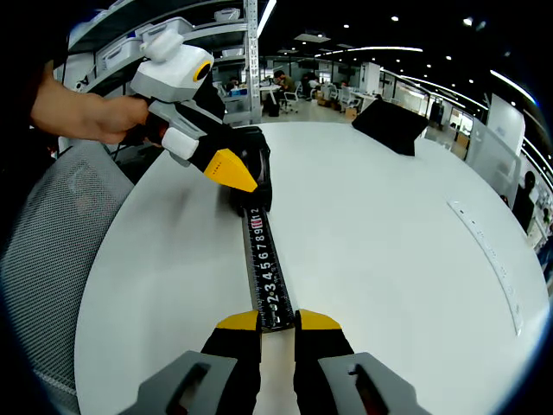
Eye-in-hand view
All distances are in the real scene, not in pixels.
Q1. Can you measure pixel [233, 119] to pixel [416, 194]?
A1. 116.9cm

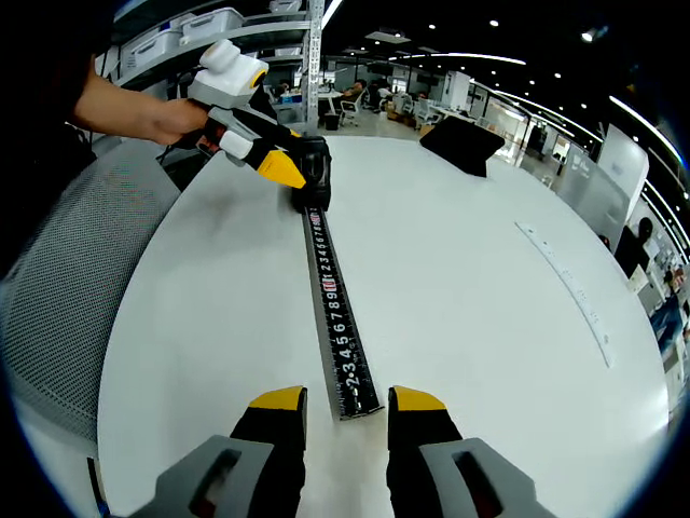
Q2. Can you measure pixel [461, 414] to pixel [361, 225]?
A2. 22.9cm

